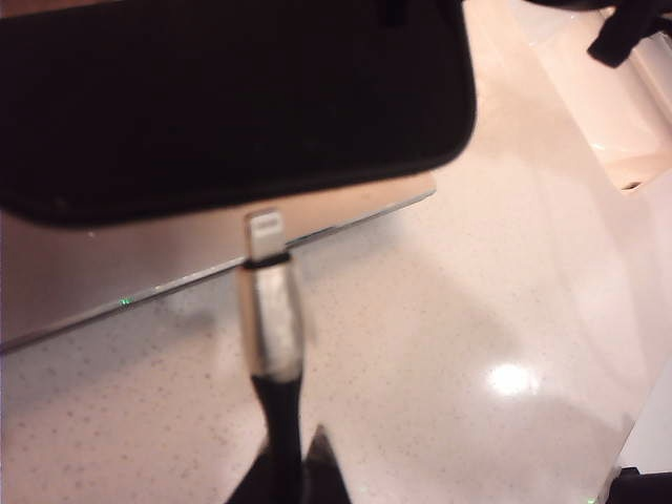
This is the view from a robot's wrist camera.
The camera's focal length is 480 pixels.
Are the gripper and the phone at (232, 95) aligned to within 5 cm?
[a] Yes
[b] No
[b]

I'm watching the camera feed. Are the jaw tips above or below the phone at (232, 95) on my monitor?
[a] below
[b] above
[a]

